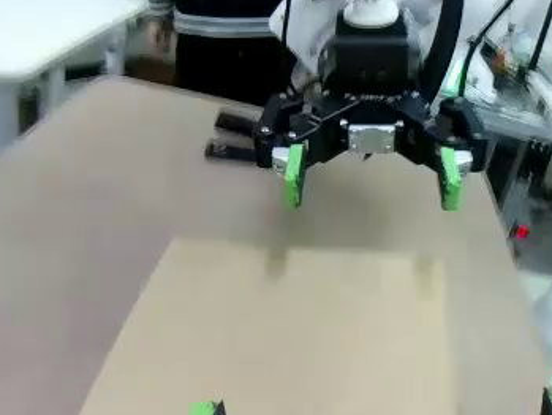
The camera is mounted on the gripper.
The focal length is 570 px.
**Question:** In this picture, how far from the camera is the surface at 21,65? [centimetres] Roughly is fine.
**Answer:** About 84 centimetres from the camera.

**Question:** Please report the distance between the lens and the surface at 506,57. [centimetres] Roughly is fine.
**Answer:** The camera is 212 centimetres from the surface at 506,57.

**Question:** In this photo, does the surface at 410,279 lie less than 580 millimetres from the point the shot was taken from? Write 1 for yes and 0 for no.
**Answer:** 1

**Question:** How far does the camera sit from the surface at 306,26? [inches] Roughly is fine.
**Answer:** 17 inches.

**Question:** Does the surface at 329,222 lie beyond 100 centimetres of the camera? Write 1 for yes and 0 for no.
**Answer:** 0

